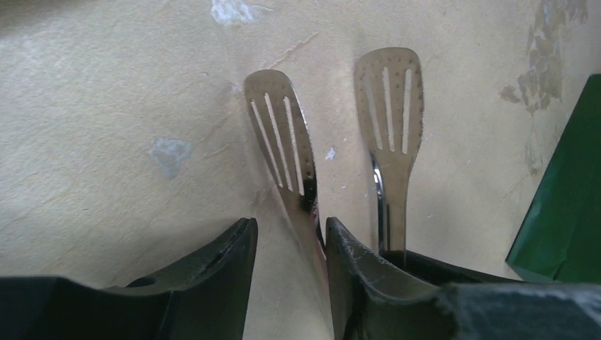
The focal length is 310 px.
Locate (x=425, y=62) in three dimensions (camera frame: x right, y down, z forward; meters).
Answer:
(0.081, -0.074, 0.204)

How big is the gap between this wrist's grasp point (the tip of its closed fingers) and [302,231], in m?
0.03

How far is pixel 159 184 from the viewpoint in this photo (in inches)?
5.19

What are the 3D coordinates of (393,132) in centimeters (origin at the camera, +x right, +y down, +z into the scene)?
(5.8, -2.7, 19.7)

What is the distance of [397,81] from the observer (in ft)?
0.63

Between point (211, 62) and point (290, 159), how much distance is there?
60 mm

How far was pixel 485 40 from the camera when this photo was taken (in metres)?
0.23

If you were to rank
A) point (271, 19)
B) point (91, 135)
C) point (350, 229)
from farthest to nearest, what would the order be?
1. point (350, 229)
2. point (271, 19)
3. point (91, 135)

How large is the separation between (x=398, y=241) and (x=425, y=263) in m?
0.03

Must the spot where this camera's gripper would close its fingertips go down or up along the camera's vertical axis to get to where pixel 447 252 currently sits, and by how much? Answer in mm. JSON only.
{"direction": "down", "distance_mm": 42}

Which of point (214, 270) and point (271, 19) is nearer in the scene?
point (214, 270)

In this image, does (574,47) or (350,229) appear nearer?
(350,229)

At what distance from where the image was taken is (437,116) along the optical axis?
21.9cm

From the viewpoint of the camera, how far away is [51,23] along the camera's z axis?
0.346 ft

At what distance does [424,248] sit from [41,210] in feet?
0.76

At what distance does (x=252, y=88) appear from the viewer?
0.15 metres

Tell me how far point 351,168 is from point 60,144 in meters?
0.14

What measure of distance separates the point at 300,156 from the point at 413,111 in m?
0.09

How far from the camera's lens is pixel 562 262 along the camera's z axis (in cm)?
28.1

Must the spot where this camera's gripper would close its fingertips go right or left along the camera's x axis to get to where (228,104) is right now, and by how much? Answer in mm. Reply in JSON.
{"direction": "left", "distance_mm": 28}

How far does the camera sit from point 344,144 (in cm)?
18.0

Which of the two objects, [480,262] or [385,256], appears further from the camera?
[480,262]

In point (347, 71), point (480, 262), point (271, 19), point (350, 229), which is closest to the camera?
point (271, 19)

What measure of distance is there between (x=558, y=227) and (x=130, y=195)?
14.36 inches

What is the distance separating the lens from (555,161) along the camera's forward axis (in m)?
0.32

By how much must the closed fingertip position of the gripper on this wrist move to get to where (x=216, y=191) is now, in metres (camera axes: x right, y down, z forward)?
(-0.035, -0.015, -0.003)

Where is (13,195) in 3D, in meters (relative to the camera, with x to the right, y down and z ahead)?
(-0.104, 0.008, 0.108)
